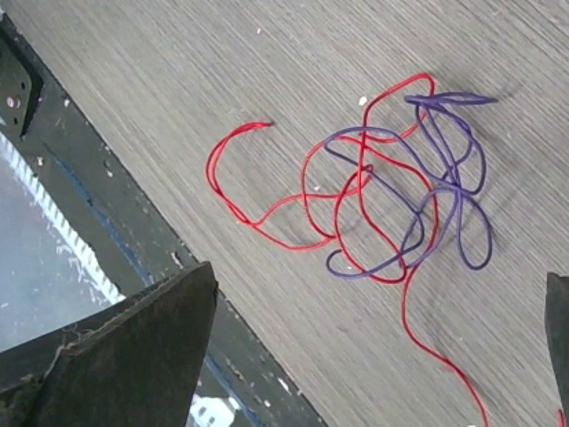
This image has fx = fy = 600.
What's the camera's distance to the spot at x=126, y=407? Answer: 107mm.
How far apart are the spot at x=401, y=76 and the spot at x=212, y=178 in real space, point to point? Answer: 164mm.
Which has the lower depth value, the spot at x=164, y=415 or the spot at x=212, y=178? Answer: The spot at x=164, y=415.
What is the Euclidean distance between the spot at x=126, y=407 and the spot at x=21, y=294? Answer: 616mm.
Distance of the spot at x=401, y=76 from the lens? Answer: 289mm.
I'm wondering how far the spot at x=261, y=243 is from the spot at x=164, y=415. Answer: 270mm.
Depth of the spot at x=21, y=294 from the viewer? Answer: 672mm.
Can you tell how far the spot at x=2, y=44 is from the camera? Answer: 540mm.
